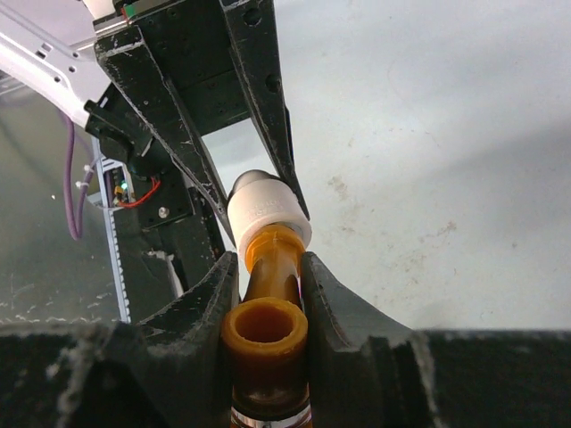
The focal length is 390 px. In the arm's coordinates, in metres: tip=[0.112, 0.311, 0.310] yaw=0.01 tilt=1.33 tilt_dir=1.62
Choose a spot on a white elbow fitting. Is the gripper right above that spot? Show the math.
White elbow fitting: at (264, 204)
Spot straight below the gripper: (269, 260)
Offset right in the picture ≈ -0.005 m
Offset up in the picture ≈ 0.032 m
Picture right, in the arm's axes = (cos(yaw), sin(yaw)) = (cos(0.01), sin(0.01)) = (1.000, 0.010)
Picture up, in the arm's axes = (-sin(yaw), cos(yaw)) = (-0.010, 1.000)
Move = offset right × picture right + offset up × picture up = -0.005 × (1.000, 0.010) + 0.032 × (-0.010, 1.000) = (-0.005, 0.032) m
Goal = tip + move = (0.112, 0.311) + (-0.005, 0.032) = (0.107, 0.343) m
Length of the move = √((-0.005)² + 0.032²) = 0.032 m
Lined up (within 0.02 m)? 0.032 ≥ 0.02, so no
